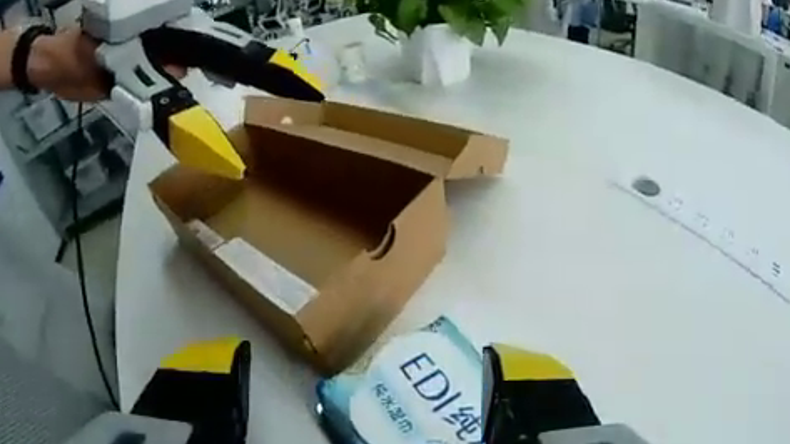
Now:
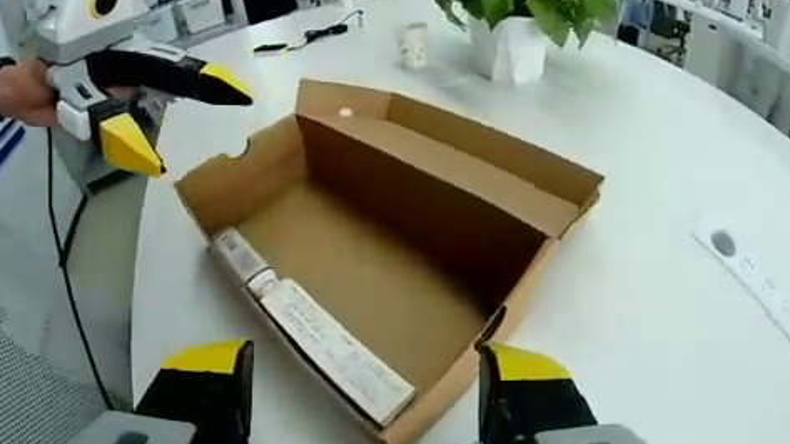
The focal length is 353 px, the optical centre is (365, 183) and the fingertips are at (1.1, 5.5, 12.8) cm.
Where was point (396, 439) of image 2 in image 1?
[313, 335]
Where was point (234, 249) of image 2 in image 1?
[200, 232]
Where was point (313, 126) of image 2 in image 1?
[259, 130]
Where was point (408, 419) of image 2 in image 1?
[317, 310]
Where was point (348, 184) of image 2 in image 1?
[293, 181]
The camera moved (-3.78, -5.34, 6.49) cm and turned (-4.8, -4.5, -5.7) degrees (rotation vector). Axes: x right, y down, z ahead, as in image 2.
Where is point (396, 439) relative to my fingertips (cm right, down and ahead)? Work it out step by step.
Same point in image 1: (313, 335)
Lens distortion: too large to triangulate
Depth by eye ≈ 13.7 cm
Right of the camera ≈ 1.5 cm
Down from the camera ≈ 12.4 cm
Offset = (right, down, depth) - fingertips = (1.5, 12.4, 13.7) - (1.1, 5.5, 12.8) = (0.4, 6.9, 0.9) cm
Is that point where the fingertips would close? no
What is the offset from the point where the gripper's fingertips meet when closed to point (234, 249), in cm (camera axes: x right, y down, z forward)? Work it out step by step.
Same point in image 1: (200, 232)
Lens distortion: small
Corrected for the turn = (200, 232) rotated by (4.8, 4.5, 5.7) degrees = (231, 186)
Parallax in y = 186 - 249 = -63 px
Pixels from centre = 186 - 183 = 3 px
Depth = (focal length · move down - pixels from centre · move ahead) / parallax = (353 · (-5.34) - 3 · 6.49) / (-63) = (-1885.02 - 19.47) / (-63) = -1904.49 / (-63) = 30.2 cm
Right of the camera ≈ -11.9 cm
Down from the camera ≈ 6.0 cm
Offset = (right, down, depth) - fingertips = (-11.9, 6.0, 30.2) - (1.1, 5.5, 12.8) = (-13.0, 0.5, 17.4) cm
Is that point where the fingertips would close? no
